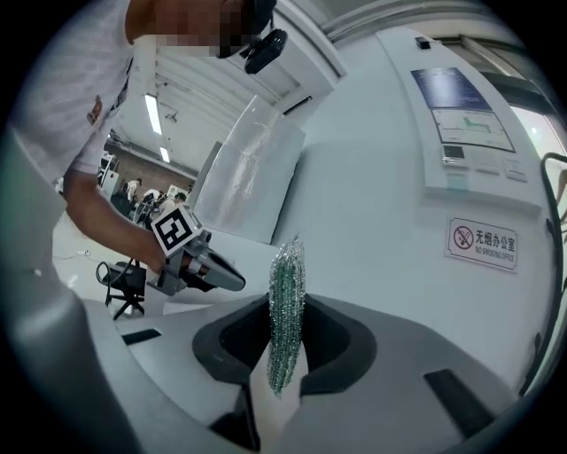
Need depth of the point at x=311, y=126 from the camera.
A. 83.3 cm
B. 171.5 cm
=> A
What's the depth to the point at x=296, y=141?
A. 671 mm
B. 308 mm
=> A
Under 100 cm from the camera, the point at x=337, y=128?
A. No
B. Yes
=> B
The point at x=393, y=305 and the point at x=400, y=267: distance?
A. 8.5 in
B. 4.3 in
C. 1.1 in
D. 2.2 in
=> B
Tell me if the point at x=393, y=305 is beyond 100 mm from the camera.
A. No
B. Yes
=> B
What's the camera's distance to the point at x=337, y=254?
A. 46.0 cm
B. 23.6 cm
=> A
